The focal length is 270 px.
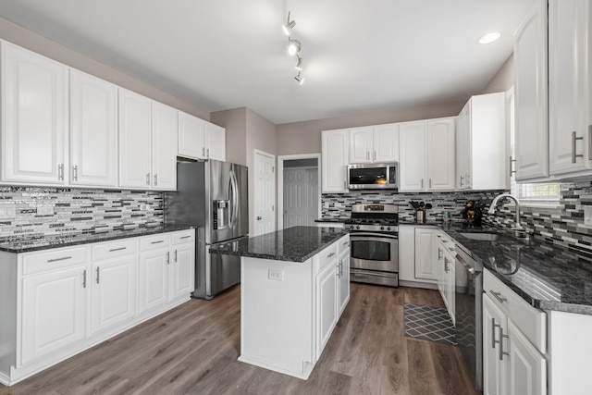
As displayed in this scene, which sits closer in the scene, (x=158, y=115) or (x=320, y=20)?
(x=320, y=20)

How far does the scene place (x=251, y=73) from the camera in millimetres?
3152

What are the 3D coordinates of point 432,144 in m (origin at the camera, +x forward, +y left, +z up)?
(3.89, -1.98, 0.77)

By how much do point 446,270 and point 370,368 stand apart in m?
1.38

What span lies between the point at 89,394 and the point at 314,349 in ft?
4.91

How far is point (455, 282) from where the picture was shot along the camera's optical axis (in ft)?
7.35

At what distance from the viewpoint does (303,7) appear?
81.7 inches

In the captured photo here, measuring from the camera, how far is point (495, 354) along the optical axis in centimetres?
139

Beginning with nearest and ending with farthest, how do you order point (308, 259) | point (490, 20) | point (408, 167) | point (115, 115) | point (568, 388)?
1. point (568, 388)
2. point (308, 259)
3. point (490, 20)
4. point (115, 115)
5. point (408, 167)

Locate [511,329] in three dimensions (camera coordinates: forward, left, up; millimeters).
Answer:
(1184, -954, -584)

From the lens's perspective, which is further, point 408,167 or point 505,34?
point 408,167

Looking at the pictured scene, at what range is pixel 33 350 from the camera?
1.93m

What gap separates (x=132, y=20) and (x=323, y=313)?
281cm

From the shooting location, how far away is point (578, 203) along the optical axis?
1.73m

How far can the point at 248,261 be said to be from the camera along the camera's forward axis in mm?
2027

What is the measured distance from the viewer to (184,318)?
9.30 ft

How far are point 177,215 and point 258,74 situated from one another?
2054mm

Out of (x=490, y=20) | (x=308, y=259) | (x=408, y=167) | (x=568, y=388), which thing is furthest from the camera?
(x=408, y=167)

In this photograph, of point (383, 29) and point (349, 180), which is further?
point (349, 180)

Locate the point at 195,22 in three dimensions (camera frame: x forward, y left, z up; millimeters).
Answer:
(2244, 841, 1465)

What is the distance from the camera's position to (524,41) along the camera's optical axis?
169 cm

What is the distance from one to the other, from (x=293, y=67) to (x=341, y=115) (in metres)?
1.91

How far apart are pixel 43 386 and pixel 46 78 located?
2.31 meters
